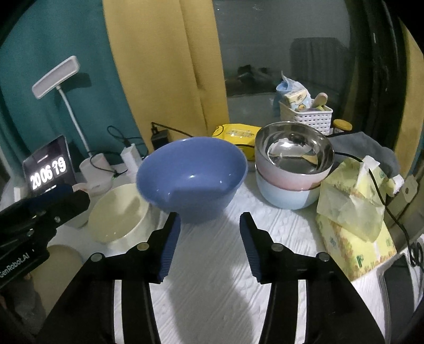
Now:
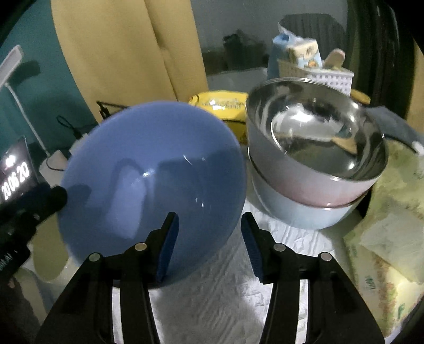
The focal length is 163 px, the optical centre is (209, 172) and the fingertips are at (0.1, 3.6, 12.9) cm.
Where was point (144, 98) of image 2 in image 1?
[183, 122]
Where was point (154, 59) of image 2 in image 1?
[194, 96]
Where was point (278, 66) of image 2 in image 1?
[279, 105]
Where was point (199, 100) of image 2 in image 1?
[223, 130]
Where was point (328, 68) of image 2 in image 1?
[313, 108]
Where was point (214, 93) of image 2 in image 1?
[234, 125]
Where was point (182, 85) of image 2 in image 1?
[211, 116]
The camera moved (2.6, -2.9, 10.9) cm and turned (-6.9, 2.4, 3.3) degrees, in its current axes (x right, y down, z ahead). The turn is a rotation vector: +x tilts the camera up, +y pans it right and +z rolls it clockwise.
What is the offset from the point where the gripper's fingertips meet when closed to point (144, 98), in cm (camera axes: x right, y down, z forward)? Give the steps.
In image 1: (183, 122)
Lens distortion: too large to triangulate
Estimated depth: about 24.1 cm
Right of the camera: about -11.2 cm
Down from the camera: about -12.8 cm
From the fingertips = (right, down, depth) - fingertips = (-11.2, -12.8, 24.1) - (0.1, 3.6, 12.9) = (-11.3, -16.4, 11.2) cm
Would the fingertips close on that exact spot? no
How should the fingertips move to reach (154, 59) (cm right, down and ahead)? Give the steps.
In image 1: (194, 96)
Lens distortion: too large to triangulate
Estimated depth: about 19.2 cm
Right of the camera: about -8.3 cm
Down from the camera: about -17.2 cm
From the fingertips = (right, down, depth) - fingertips = (-8.3, -17.2, 19.2) - (0.1, 3.6, 12.9) = (-8.4, -20.8, 6.3) cm
Would the fingertips close on that exact spot? no
